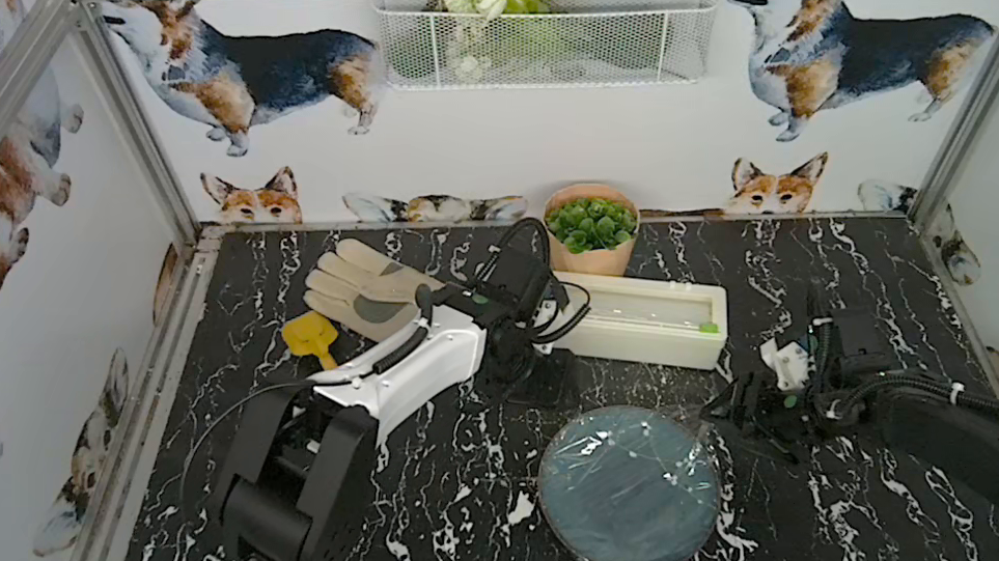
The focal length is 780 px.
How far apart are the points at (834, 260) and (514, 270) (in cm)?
63.4
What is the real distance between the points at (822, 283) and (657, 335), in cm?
31.9
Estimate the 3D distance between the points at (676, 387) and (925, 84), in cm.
56.1
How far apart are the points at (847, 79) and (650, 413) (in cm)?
55.4
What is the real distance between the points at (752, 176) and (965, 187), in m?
0.32
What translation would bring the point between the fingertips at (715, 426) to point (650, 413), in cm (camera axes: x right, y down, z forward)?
-7.1, -0.9, 4.5
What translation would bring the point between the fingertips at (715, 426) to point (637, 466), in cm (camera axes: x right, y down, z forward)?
-9.1, 5.2, 1.8
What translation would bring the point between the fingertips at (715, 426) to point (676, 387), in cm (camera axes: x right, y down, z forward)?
-2.5, -3.4, 11.0
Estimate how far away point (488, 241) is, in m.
1.23
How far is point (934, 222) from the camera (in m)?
1.26
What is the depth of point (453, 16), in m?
0.86
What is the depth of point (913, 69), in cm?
108.7
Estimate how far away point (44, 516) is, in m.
0.91
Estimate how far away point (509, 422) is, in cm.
101.5
